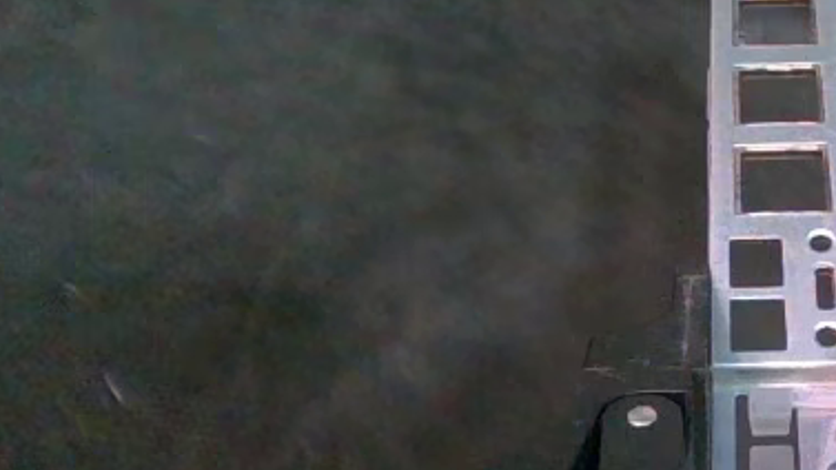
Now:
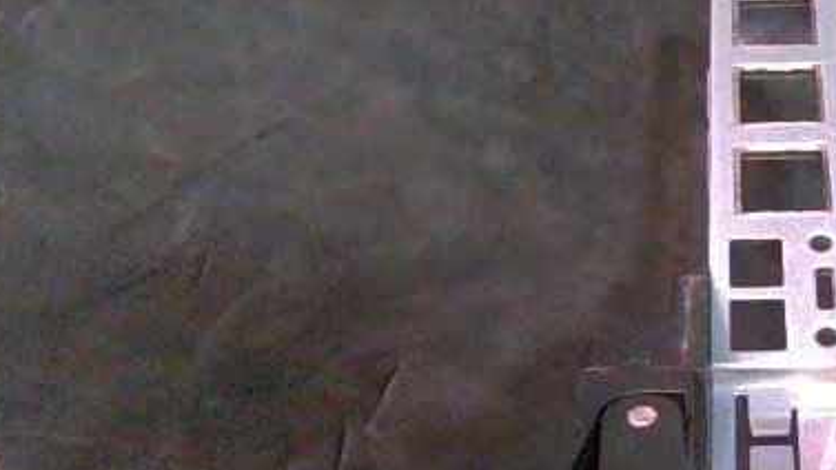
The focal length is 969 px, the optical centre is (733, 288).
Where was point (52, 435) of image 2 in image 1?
[152, 370]
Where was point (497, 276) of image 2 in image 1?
[483, 222]
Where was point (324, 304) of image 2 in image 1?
[347, 254]
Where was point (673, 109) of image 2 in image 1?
[616, 70]
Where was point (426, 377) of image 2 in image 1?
[436, 308]
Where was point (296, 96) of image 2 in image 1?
[301, 83]
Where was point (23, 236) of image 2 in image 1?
[105, 214]
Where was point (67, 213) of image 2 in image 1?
[136, 194]
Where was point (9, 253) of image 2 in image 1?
[97, 229]
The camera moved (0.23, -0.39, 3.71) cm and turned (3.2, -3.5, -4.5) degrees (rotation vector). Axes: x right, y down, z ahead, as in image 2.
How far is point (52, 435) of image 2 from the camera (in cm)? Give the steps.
Match in image 1: (152, 370)
Lens distortion: too large to triangulate
Depth ≈ 12.4 cm
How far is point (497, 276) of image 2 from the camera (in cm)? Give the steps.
Match in image 1: (483, 222)
Lens distortion: small
Corrected for the turn = (483, 222) rotated by (-3.2, 3.5, 4.5) degrees = (549, 260)
Disparity in x = 549 − 497 = 52 px
Pixels from centre = 549 − 733 = -184 px
Depth = (focal length × move right − pixels from centre × move ahead) / disparity = (969 × 0.23 − (-184) × 3.71) / 52 = (222.87 − (-682.64)) / 52 = 905.51 / 52 = 17.4 cm
